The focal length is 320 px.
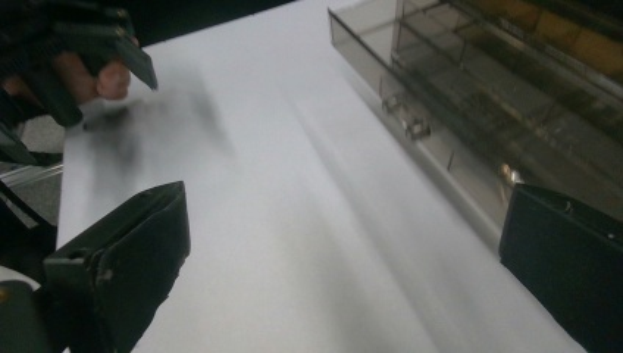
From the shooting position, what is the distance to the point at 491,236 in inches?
8.84

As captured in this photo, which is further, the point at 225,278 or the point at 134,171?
the point at 134,171

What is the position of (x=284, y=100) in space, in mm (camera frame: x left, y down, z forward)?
(28, -78, 331)

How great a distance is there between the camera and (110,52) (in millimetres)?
246

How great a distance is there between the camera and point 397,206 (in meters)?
0.246

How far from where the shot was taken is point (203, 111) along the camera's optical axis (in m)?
0.335

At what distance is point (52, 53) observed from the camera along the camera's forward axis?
9.48 inches

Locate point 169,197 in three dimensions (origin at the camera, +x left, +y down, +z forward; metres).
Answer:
(0.035, 0.005, 0.078)

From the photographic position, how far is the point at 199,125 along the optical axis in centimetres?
32.2

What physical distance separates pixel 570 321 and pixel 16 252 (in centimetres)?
49.7

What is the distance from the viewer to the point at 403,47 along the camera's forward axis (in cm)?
27.4

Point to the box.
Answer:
(498, 111)

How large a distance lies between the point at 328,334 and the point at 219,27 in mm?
406

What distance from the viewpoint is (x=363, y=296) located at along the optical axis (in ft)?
0.688

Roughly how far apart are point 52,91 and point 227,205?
18.1 centimetres

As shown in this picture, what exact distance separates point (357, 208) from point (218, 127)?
0.163m

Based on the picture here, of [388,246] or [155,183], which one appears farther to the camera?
[155,183]

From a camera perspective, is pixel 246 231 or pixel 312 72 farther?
pixel 312 72
